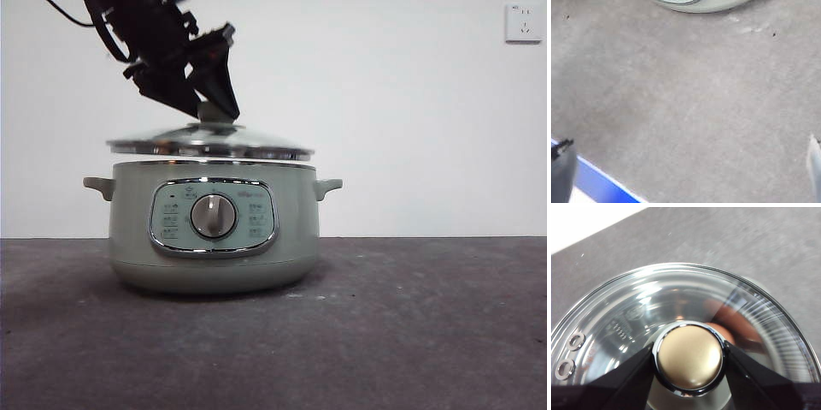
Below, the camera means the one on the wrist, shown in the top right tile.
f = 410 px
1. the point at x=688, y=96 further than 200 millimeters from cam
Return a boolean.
True
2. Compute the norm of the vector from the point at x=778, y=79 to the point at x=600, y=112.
22.2 centimeters.
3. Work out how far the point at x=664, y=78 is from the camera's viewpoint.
51.6 centimeters.
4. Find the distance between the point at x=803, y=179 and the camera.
42.9 centimeters.
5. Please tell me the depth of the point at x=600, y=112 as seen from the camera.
51.4 centimeters.
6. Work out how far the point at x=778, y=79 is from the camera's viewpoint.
48.2 centimeters.
